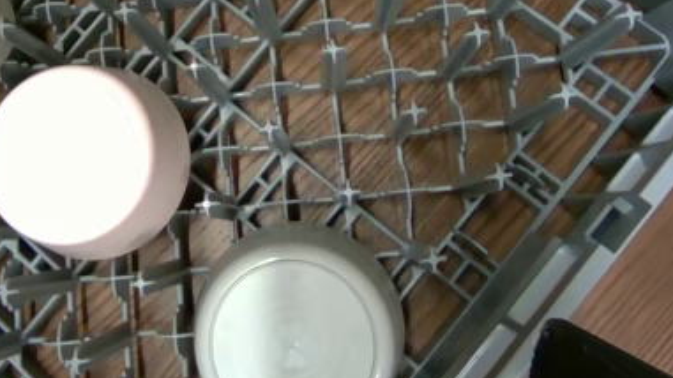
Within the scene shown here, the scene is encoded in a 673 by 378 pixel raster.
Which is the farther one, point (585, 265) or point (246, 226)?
point (246, 226)

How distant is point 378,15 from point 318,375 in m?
0.21

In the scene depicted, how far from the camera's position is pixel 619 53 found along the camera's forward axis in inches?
14.72

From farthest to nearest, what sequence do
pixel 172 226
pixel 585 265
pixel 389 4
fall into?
1. pixel 172 226
2. pixel 389 4
3. pixel 585 265

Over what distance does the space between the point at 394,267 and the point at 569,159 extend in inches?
5.02

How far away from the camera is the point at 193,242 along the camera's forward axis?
378mm

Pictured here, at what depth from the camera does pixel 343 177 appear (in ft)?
1.23

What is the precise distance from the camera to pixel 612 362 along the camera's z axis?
83mm

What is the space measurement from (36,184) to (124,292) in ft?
0.35

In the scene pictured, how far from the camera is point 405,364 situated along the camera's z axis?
0.36 m

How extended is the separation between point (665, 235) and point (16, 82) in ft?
1.42

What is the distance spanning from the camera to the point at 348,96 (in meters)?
0.38

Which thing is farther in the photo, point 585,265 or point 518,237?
point 518,237

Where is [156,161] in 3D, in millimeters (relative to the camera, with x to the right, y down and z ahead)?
(-97, -15, 299)

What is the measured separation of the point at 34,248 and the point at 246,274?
17.8cm

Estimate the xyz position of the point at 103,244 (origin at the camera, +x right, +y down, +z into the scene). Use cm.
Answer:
(-12.6, 3.0, 29.9)

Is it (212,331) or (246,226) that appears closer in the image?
(212,331)

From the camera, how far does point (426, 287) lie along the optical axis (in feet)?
1.24

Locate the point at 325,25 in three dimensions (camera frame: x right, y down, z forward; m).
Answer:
(-0.008, -0.108, 0.374)

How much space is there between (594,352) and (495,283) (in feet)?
0.94

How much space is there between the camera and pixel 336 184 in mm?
377

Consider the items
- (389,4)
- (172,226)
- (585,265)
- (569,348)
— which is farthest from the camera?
(172,226)

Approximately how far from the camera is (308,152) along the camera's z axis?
1.241 feet
